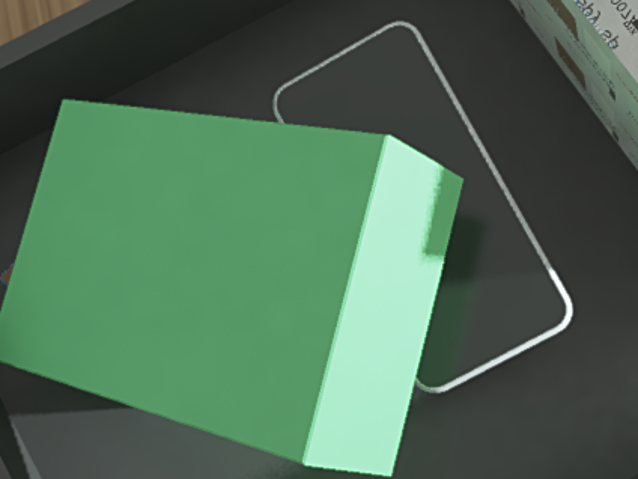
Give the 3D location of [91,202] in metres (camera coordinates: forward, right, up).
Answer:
(0.458, -0.092, 0.015)

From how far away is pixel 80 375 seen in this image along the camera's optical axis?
0.439m

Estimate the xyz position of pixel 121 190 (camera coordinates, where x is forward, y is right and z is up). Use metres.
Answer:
(0.450, -0.078, 0.019)

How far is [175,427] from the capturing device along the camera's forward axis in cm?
51.0

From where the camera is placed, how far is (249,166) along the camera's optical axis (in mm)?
416

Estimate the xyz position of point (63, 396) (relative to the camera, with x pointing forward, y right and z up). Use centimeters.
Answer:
(51.4, -11.4, -7.1)

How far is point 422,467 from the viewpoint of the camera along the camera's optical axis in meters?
0.506

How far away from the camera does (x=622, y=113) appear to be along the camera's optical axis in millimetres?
482

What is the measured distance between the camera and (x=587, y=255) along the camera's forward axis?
1.765 feet

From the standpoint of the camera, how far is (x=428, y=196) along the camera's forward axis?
16.18 inches

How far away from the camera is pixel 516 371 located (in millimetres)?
520

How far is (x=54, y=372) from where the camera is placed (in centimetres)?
44.7
